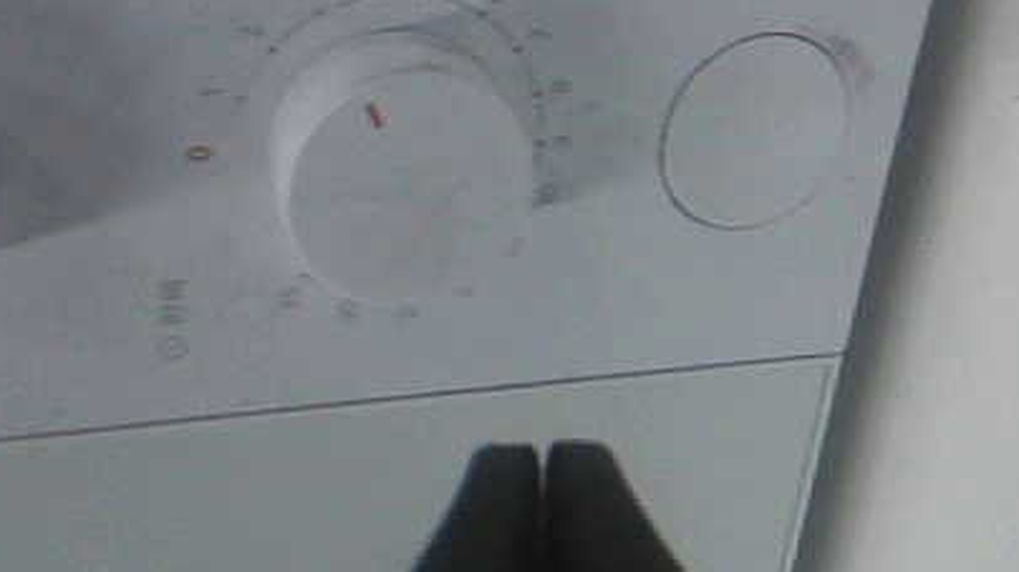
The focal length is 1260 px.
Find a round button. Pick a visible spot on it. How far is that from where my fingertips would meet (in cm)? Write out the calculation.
Where the fingertips would meet: pixel (535, 536), depth ≈ 12.0 cm
Round button: pixel (752, 129), depth ≈ 21.2 cm
Ahead = object depth - fingertip depth = 21.2 - 12.0 = 9.2 cm
Right of the fingertips ≈ 3.7 cm
Down from the fingertips ≈ -4.5 cm
Distance = √(ahead² + right² + down²) = √(9.2² + 3.7² + (-4.5)²) = 10.9 cm
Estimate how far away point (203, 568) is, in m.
0.216
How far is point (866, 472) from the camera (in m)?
0.263
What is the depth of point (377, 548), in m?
0.226
